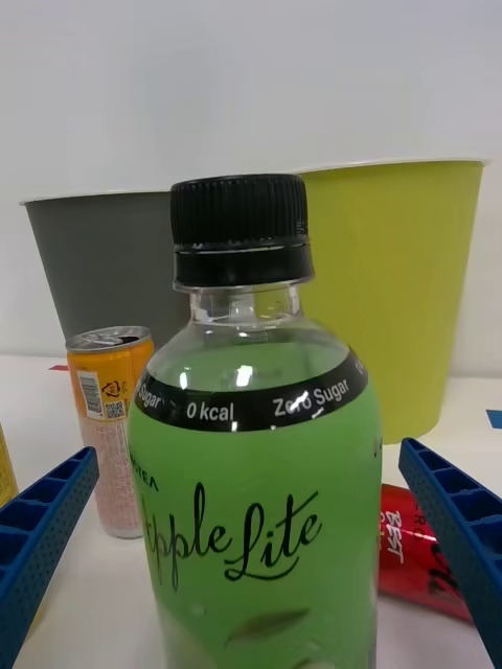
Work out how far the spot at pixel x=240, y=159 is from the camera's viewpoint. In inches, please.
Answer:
approx. 19.3 inches
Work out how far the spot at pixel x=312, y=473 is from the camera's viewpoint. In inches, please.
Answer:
approx. 3.0 inches
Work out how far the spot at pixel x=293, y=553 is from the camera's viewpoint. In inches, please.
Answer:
approx. 3.1 inches
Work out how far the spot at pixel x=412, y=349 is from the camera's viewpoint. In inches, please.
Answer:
approx. 13.3 inches
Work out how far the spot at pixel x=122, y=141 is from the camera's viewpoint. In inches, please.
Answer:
approx. 20.7 inches
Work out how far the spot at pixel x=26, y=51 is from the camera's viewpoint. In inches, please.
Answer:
approx. 20.6 inches
